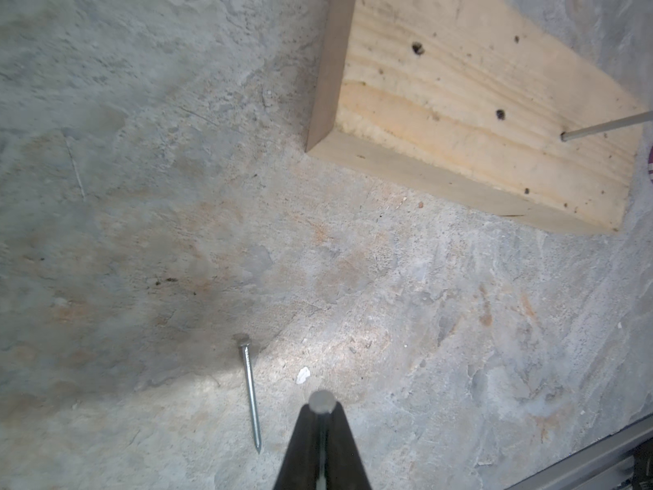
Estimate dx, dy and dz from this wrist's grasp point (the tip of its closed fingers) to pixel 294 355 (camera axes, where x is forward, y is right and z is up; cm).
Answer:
(5.1, -1.6, -0.1)

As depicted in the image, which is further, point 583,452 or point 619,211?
point 583,452

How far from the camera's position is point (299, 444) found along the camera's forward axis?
0.071 m

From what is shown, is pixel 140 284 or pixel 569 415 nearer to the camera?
pixel 140 284

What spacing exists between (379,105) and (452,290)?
122mm

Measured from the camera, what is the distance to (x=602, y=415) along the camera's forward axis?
0.249 metres

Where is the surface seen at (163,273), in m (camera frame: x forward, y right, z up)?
(0.121, -0.073, -0.012)

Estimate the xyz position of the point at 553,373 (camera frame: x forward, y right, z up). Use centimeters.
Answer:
(22.1, 18.4, -9.8)

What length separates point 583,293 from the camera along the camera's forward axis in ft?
0.747

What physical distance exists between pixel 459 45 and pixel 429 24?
0.055ft

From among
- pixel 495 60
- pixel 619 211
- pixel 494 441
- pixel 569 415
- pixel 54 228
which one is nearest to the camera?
pixel 54 228

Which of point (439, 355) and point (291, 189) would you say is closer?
point (291, 189)

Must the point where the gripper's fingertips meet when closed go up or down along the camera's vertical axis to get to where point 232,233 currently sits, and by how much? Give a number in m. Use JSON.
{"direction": "up", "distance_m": 0.059}

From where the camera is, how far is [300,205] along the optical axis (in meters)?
0.142

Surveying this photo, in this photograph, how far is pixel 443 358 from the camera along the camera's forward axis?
0.591 feet

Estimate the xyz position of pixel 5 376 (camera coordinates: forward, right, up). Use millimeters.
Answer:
(103, -127, -48)

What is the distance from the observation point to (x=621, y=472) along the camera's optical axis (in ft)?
0.854

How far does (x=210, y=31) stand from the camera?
0.124 meters

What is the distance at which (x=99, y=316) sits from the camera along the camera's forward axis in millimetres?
114

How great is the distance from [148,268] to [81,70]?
77 mm

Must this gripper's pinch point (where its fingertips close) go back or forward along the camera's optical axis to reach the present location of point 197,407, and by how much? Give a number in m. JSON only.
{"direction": "forward", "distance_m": 0.036}

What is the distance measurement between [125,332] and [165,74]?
10.5 centimetres

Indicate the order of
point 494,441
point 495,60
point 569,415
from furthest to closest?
point 569,415 > point 494,441 > point 495,60

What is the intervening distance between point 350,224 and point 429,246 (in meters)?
0.056

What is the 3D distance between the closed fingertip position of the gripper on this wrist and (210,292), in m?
0.072

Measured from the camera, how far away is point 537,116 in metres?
0.142

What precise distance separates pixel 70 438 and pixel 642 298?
432 millimetres
